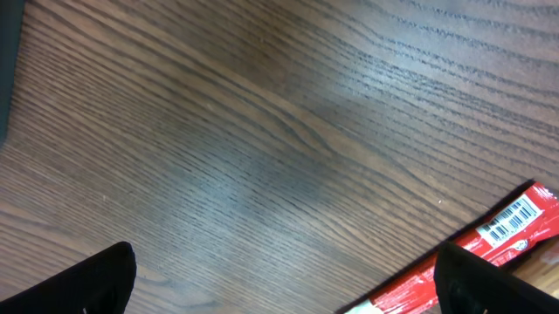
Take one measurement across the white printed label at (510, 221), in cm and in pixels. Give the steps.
Real span ≈ 1.5 cm
Opposite edges: (502, 211), (518, 232)
Span in the image = √((518 - 502)² + (232 - 211)²) = 26 px
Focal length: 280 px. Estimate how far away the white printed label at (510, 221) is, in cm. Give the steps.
Depth = focal length × real span / span in the image = 280 × 1.5 / 26 = 16.2 cm
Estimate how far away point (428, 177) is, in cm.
16.7
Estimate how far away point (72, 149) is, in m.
0.18
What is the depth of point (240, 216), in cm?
18.8
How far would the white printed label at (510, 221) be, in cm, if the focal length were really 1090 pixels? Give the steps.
Depth = focal length × real span / span in the image = 1090 × 1.5 / 26 = 62.9 cm
